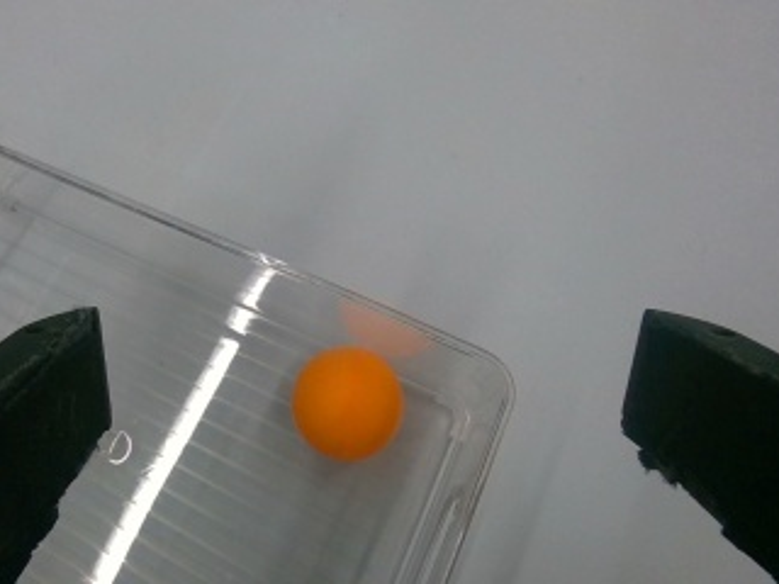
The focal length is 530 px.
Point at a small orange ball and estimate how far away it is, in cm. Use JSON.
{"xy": [349, 400], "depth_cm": 18.0}
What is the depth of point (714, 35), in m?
0.252
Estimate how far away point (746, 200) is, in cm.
22.7
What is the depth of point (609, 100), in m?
0.249
